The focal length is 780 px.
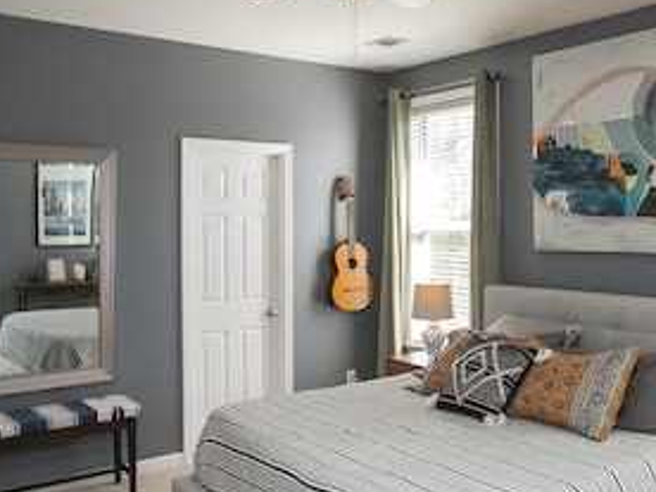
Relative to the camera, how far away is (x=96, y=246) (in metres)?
4.88

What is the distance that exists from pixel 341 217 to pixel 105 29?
2.03 meters

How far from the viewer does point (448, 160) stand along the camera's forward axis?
5417 millimetres

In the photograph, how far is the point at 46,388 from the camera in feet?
15.7

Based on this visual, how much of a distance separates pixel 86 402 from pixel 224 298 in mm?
1130

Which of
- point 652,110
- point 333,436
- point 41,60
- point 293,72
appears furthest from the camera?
point 293,72

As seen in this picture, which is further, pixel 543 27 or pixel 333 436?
pixel 543 27

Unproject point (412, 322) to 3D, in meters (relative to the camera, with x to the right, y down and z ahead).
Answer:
(0.63, 0.56, 5.76)

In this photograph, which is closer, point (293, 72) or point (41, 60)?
point (41, 60)

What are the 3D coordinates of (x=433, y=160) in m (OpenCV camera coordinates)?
(0.77, -0.62, 5.55)

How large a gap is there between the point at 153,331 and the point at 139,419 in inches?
21.4

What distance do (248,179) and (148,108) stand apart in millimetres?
826

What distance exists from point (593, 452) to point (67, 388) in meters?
3.20

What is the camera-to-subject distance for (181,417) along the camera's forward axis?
5.25m

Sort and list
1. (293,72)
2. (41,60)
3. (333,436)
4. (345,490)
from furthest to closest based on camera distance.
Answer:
(293,72), (41,60), (333,436), (345,490)

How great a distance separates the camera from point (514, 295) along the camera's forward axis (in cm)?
458

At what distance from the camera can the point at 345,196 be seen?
225 inches

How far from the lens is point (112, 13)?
448 cm

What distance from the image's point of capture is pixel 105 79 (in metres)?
4.90

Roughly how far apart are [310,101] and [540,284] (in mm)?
2143

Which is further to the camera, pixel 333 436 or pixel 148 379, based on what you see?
pixel 148 379

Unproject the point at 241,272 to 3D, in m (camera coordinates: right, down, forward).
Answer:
(-0.57, 0.17, 5.48)

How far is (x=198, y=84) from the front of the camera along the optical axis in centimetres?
520
